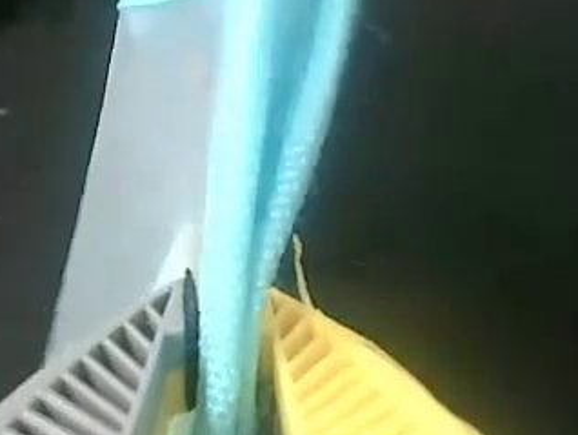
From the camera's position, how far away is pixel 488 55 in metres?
0.337

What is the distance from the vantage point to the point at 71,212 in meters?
0.351

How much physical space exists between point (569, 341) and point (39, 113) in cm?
26.0

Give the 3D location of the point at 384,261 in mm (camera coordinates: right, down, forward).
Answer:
(34, 16, 297)

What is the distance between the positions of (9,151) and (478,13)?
0.221 metres

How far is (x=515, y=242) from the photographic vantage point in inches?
11.31

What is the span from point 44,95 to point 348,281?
19.3 centimetres

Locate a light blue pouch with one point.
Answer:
(237, 86)

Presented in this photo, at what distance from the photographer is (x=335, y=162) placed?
0.327 m

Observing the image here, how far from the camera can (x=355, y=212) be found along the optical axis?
31.2cm

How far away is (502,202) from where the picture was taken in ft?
0.976

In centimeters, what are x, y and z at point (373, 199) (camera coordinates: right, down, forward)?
(3.2, -0.7, 31.2)

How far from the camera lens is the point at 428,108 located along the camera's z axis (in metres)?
0.330

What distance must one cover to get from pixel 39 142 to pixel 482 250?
0.210 meters

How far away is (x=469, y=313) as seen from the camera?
27.7cm
